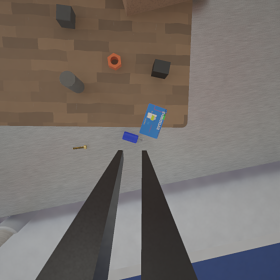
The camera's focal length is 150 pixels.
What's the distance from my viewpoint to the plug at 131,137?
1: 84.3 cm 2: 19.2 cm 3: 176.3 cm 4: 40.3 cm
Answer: 4
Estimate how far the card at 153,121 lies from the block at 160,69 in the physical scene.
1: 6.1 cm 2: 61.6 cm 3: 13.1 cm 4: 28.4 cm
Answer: 3
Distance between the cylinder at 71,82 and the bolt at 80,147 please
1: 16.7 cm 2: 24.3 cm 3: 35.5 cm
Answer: 1
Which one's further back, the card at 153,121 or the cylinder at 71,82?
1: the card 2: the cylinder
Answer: 1
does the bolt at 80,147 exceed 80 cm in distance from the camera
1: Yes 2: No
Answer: 2
